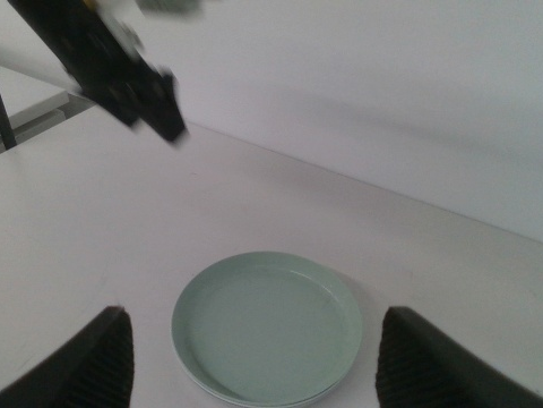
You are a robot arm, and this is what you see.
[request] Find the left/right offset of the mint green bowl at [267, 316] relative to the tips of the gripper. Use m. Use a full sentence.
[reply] The lateral move that lines the hand up with the mint green bowl is 0.033 meters to the right.
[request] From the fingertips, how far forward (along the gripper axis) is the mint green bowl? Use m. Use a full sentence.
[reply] Along the tool axis, the mint green bowl sits beyond the tool tip by 0.358 meters.
